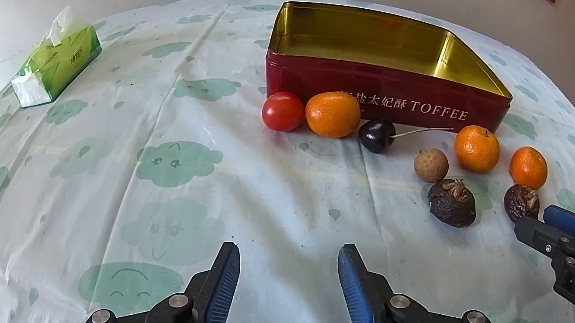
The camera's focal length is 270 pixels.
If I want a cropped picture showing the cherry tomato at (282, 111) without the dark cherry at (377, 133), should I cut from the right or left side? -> Right
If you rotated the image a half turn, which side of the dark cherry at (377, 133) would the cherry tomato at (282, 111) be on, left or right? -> Right
